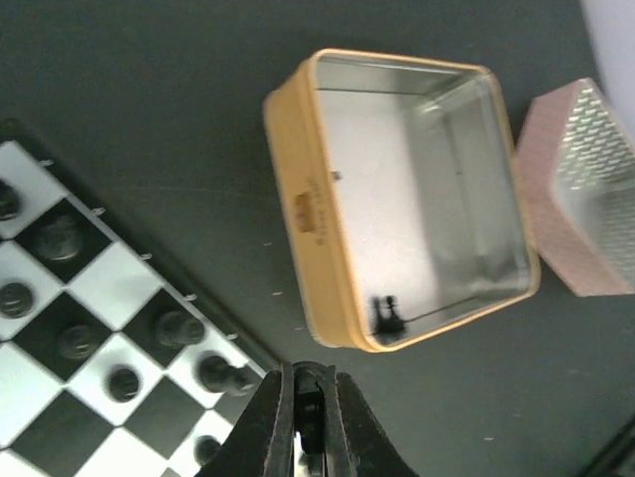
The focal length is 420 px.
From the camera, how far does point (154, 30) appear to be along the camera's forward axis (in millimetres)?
252

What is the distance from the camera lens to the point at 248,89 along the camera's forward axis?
0.281m

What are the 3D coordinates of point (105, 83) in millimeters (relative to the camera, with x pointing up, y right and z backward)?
(86, -118, -232)

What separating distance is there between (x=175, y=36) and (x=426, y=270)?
24.6 cm

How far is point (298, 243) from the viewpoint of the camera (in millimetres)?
274

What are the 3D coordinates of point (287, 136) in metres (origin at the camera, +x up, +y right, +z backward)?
(0.064, -0.019, -0.265)

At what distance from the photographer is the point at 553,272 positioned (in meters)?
0.450

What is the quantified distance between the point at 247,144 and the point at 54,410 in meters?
0.181

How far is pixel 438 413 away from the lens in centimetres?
33.0

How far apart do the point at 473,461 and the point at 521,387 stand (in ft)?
0.294

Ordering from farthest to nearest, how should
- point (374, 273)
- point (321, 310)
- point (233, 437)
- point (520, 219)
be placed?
point (520, 219) > point (374, 273) > point (321, 310) > point (233, 437)

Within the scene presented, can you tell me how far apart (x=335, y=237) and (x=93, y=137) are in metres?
0.142

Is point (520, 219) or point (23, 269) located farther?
point (520, 219)

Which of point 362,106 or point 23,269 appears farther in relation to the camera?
point 362,106

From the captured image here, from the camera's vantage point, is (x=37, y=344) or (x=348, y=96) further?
(x=348, y=96)

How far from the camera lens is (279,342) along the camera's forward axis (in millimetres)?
265

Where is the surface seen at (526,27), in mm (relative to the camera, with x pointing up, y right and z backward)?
(247, 245, -499)

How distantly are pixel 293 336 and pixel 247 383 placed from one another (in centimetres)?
5.6

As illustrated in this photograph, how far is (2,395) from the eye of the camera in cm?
17.3

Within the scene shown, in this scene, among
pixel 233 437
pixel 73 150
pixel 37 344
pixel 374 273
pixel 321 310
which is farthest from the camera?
pixel 374 273

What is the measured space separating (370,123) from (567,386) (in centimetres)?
34.0

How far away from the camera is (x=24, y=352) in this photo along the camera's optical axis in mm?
180

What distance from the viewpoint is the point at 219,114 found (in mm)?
267
